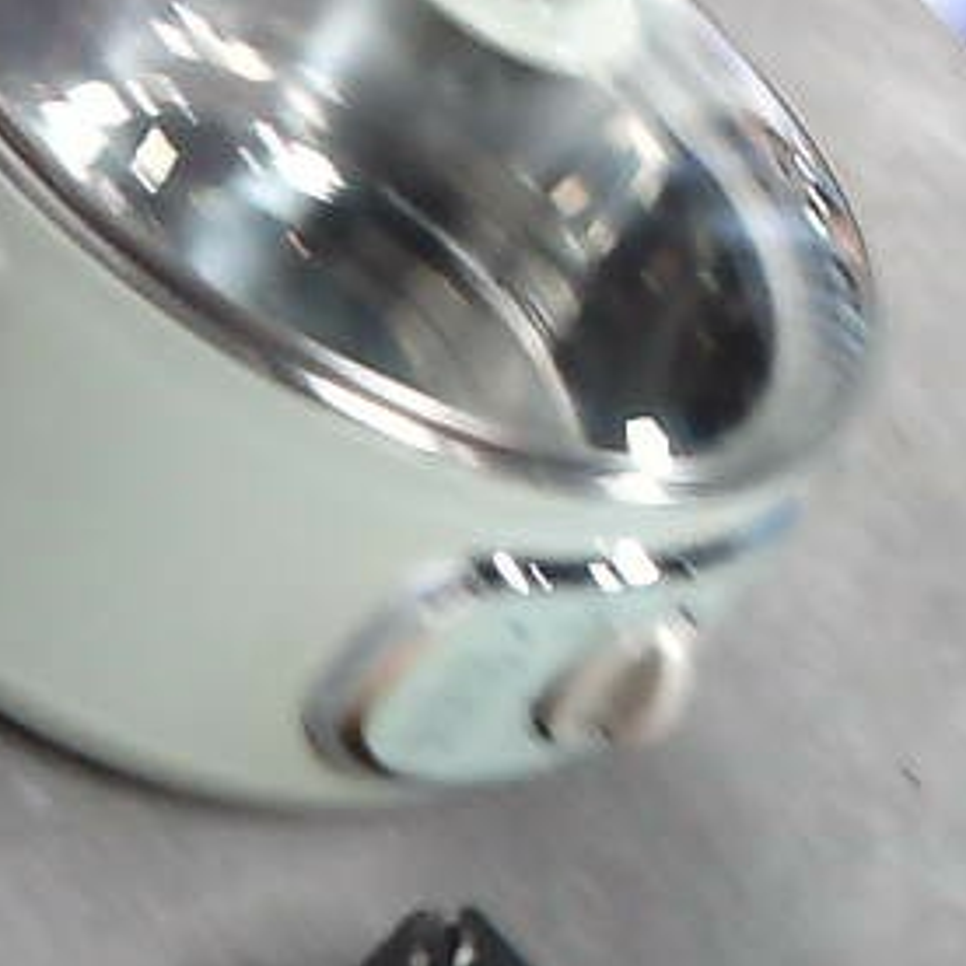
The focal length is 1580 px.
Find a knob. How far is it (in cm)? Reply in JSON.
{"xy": [621, 694], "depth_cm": 33.8}
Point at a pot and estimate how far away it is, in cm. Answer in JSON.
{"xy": [103, 292], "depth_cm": 26.0}
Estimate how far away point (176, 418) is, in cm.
27.2
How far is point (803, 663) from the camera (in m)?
0.520
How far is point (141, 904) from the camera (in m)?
0.349
